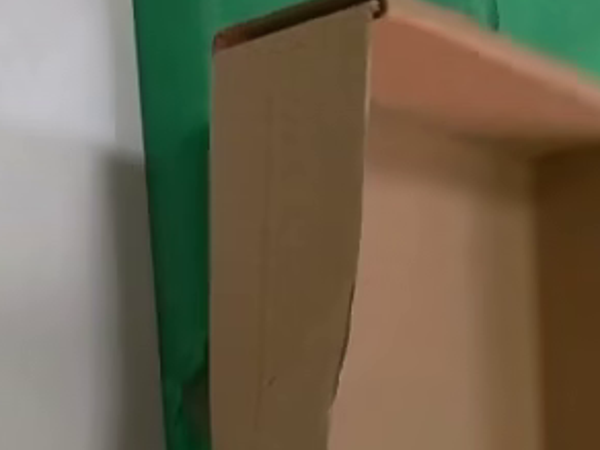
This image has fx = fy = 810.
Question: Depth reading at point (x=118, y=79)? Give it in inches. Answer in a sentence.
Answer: Relative to the camera, point (x=118, y=79) sits at a depth of 10.0 inches.

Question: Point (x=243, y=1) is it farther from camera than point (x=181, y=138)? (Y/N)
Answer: Y

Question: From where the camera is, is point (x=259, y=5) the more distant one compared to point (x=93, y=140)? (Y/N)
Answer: Y

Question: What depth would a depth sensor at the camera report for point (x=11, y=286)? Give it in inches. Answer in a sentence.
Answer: In this image, the depth of point (x=11, y=286) is roughly 8.1 inches.

